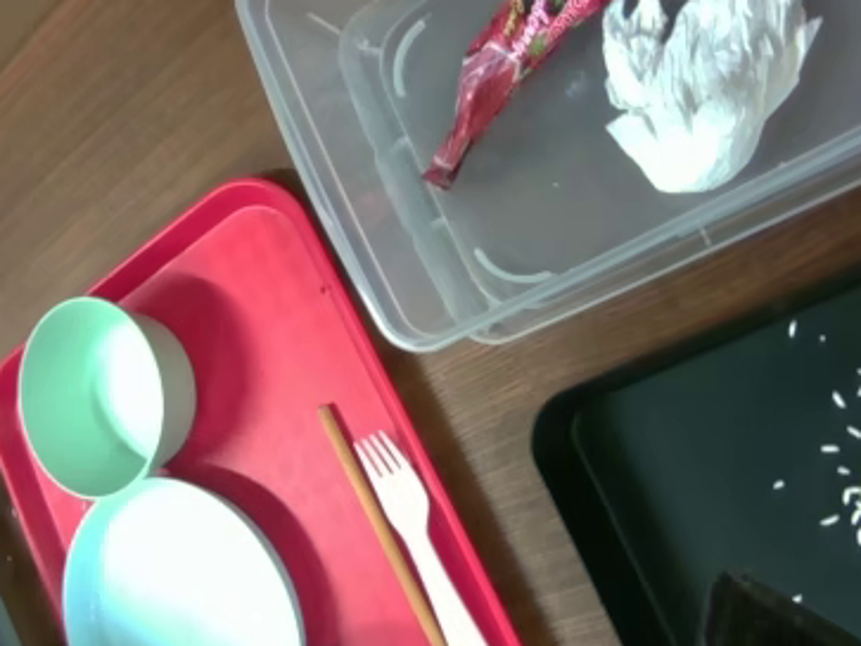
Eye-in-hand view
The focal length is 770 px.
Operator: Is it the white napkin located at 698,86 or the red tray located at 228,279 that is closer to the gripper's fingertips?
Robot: The white napkin.
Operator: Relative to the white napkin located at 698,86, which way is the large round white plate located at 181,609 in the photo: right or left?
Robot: Left.
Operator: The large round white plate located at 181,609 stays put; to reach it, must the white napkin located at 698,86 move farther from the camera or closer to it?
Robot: Farther.
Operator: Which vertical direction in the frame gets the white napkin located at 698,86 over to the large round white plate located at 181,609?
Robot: Down.
